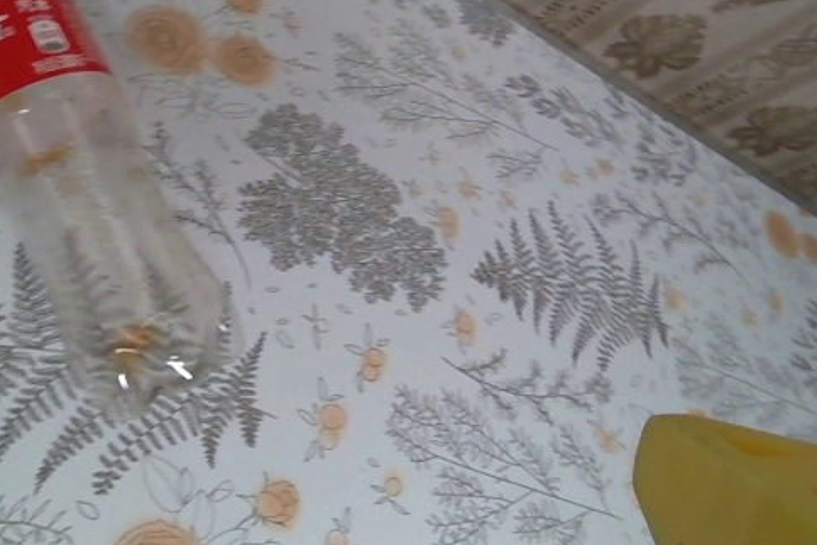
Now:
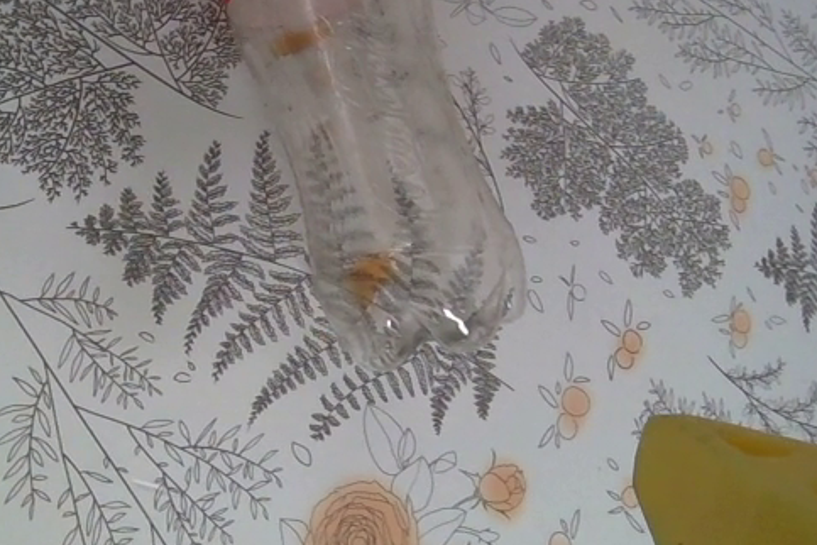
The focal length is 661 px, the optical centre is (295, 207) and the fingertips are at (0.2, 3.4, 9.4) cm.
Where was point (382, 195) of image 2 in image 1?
[132, 276]
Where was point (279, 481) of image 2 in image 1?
[70, 538]
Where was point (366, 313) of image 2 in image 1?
[131, 377]
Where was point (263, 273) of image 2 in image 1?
[32, 360]
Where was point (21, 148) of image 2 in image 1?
out of view
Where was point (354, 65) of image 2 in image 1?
[79, 177]
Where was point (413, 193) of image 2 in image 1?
[159, 271]
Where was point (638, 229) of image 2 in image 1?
[366, 264]
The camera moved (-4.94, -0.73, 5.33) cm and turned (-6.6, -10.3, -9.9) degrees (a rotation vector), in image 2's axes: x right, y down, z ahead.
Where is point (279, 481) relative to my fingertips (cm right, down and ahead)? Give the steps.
Same point in image 1: (70, 538)
Lens distortion: small
Without the rotation = (70, 538) rotated by (6.6, 10.3, 9.9) degrees = (161, 406)
Disparity in x = 161 − 279 = -118 px
Pixels from centre = 161 − 295 = -134 px
Depth = (focal length × move right − pixels from centre × move ahead) / disparity = (661 × (-4.94) − (-134) × 5.33) / (-118) = (-3265.34 − (-714.22)) / (-118) = -2551.12 / (-118) = 21.6 cm
Right of the camera = (x − centre x) × depth / focal length = (279 − 295) × 21.6 / 661 = -0.5 cm
Down from the camera = (y − centre y) × depth / focal length = (481 − 207) × 21.6 / 661 = 9.0 cm
Offset = (right, down, depth) − fingertips = (-0.5, 9.0, 21.6) − (0.2, 3.4, 9.4) = (-0.7, 5.6, 12.2) cm
Between the fingers? no
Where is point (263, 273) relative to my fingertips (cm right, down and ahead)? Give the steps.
Same point in image 1: (32, 360)
Lens distortion: small
Without the rotation = (32, 360) rotated by (6.6, 10.3, 9.9) degrees = (150, 242)
Disparity in x = 150 − 263 = -113 px
Pixels from centre = 150 − 295 = -145 px
Depth = (focal length × move right − pixels from centre × move ahead) / disparity = (661 × (-4.94) − (-145) × 5.33) / (-113) = (-3265.34 − (-772.85)) / (-113) = -2492.49 / (-113) = 22.1 cm
Right of the camera = (x − centre x) × depth / focal length = (263 − 295) × 22.1 / 661 = -1.1 cm
Down from the camera = (y − centre y) × depth / focal length = (273 − 207) × 22.1 / 661 = 2.2 cm
Offset = (right, down, depth) − fingertips = (-1.1, 2.2, 22.1) − (0.2, 3.4, 9.4) = (-1.3, -1.2, 12.7) cm
Between the fingers? no
